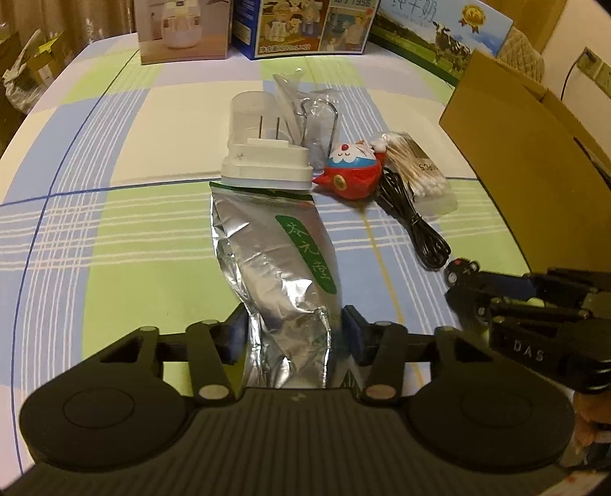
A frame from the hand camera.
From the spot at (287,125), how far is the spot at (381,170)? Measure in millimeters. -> 84
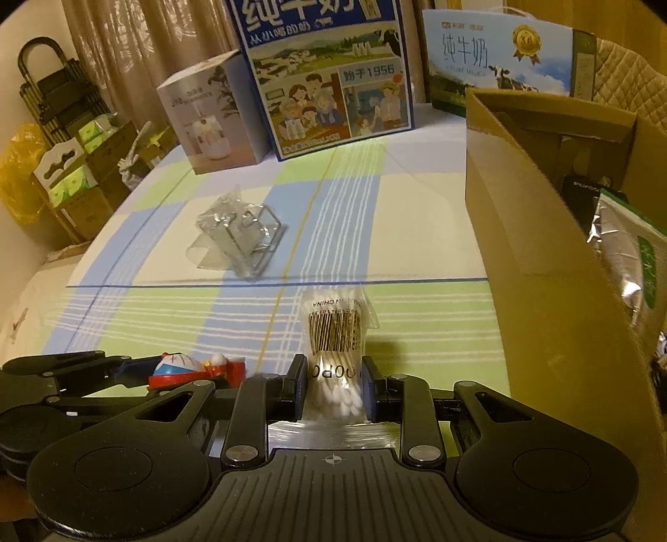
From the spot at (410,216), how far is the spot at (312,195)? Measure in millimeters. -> 127
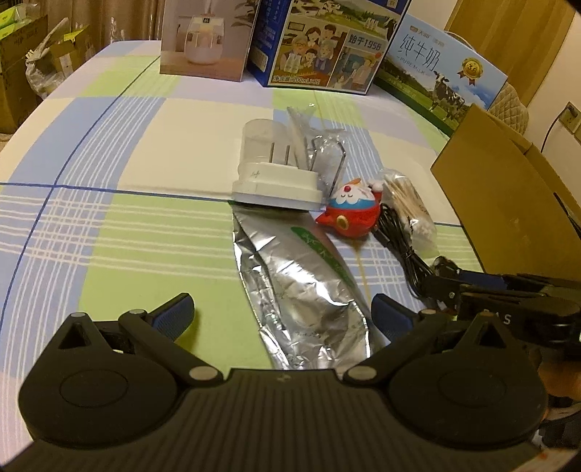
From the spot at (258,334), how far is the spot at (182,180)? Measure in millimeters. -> 151
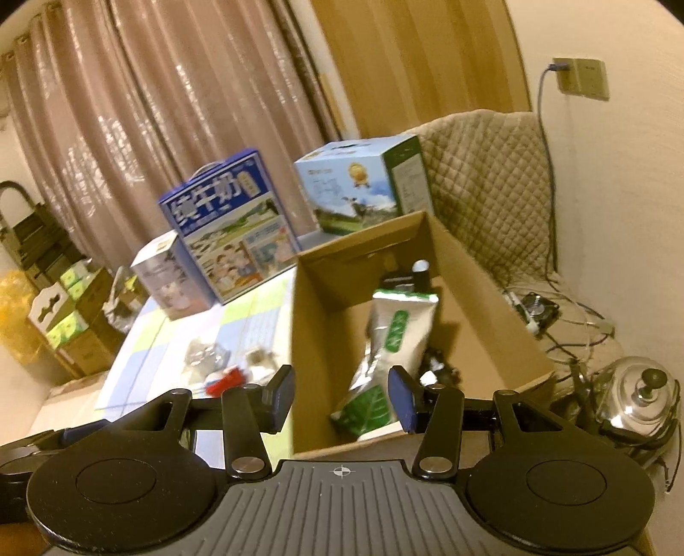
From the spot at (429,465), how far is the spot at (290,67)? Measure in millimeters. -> 1603
